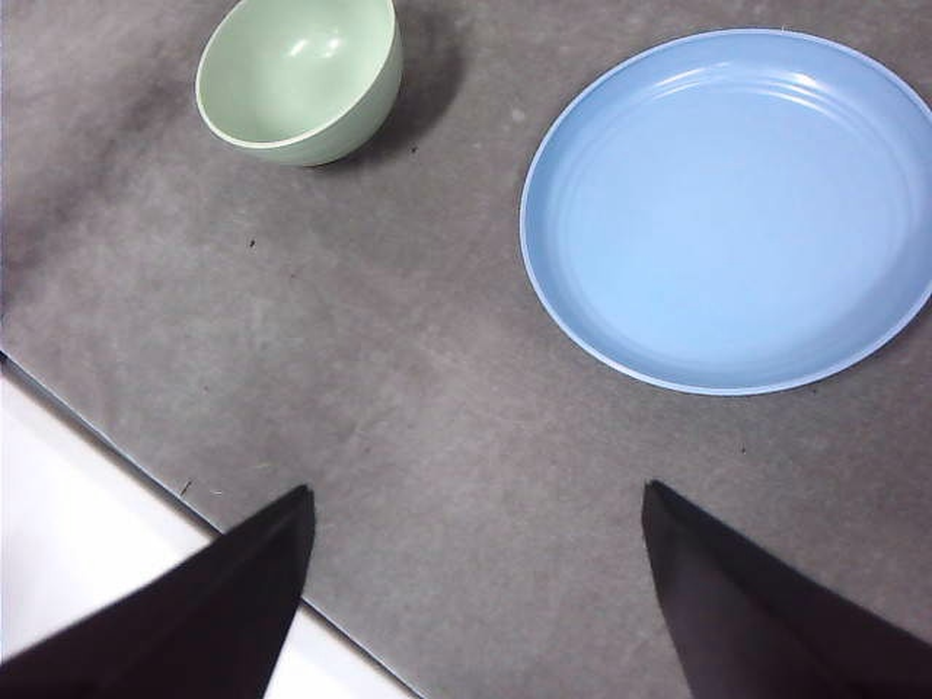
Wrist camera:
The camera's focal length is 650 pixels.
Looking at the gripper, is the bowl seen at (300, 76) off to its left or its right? My answer: left.
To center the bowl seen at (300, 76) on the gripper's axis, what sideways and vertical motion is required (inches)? It's 4.8 inches left and 3.2 inches up in the gripper's frame.
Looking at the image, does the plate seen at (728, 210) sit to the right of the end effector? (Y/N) Y
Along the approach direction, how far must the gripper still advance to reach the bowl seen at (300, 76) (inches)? Around 15.1 inches to go.
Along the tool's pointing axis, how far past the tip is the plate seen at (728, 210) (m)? Around 0.242 meters forward.
